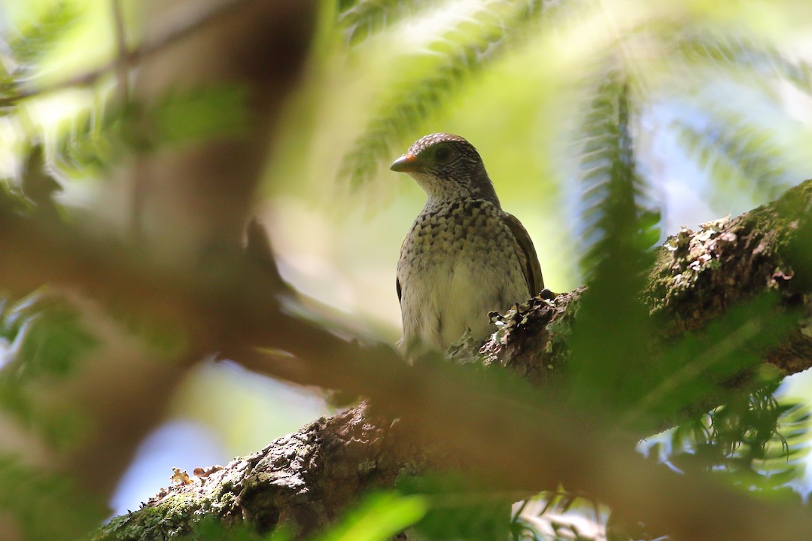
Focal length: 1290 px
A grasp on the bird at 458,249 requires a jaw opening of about 0.059 m.
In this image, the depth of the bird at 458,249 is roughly 0.561 m.
